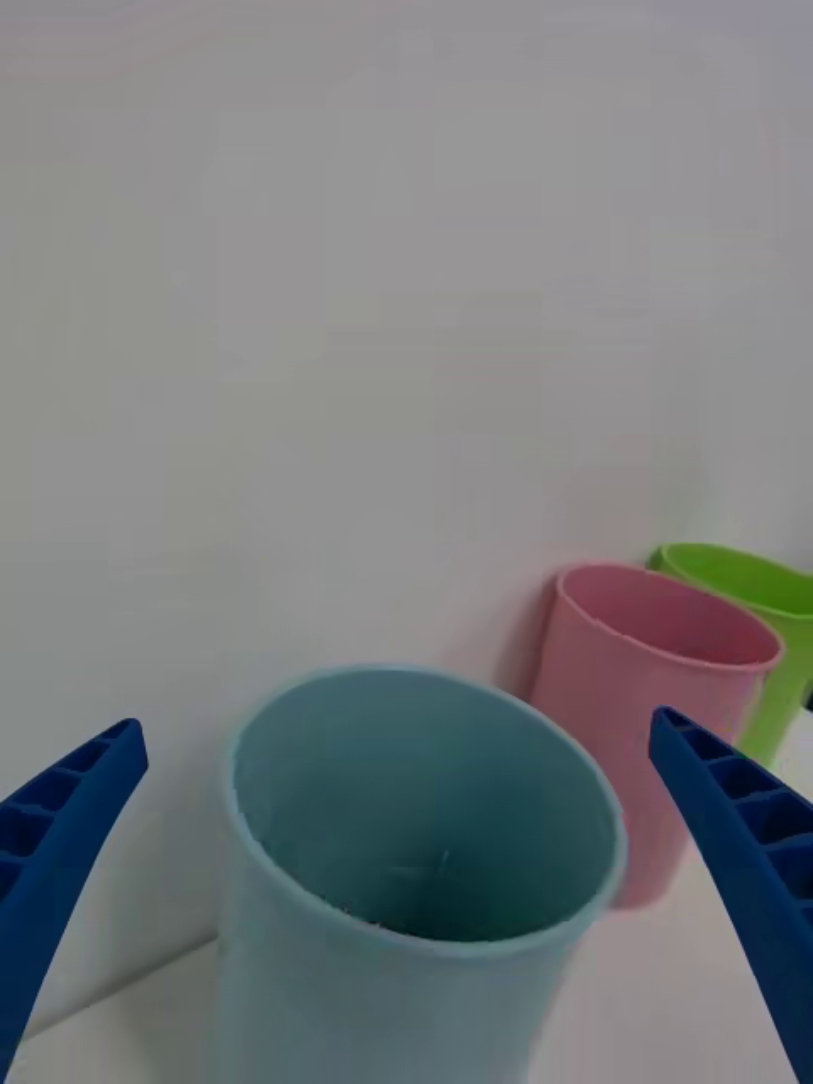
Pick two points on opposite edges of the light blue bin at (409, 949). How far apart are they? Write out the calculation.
Actual size: about 13.7 cm
Edge pixels: (232, 873), (615, 885)
Size in pixels = sqrt((615 - 232)^2 + (885 - 873)^2) = 383 px
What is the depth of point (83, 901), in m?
0.353
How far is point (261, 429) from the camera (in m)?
0.325
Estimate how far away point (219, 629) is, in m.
0.348
